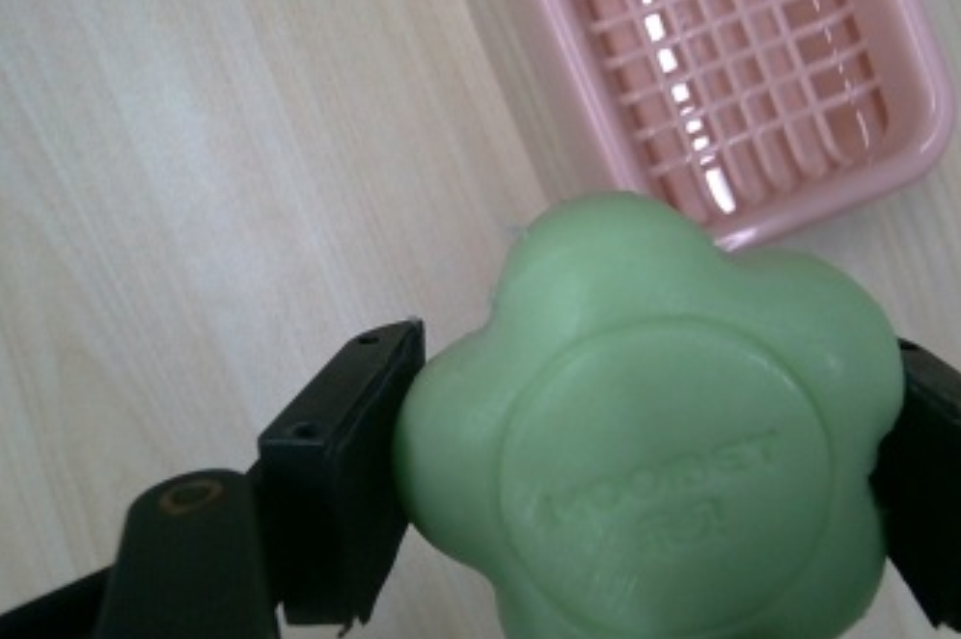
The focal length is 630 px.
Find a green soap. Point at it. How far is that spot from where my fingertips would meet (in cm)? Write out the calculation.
Where the fingertips would meet: at (612, 363), depth ~ 11.2 cm
Green soap: at (644, 429), depth ~ 6.8 cm
Ahead = object depth - fingertip depth = 6.8 - 11.2 = -4.4 cm
Right of the fingertips ~ 0.0 cm
Down from the fingertips ~ 0.4 cm
Total distance = sqrt(ahead**2 + right**2 + down**2) = sqrt((-4.4)**2 + 0.0**2 + 0.4**2) = 4.4 cm
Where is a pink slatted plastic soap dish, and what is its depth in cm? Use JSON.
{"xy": [751, 91], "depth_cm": 16.5}
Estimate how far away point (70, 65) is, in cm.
16.5
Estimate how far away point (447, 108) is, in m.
0.170
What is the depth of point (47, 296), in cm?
16.5
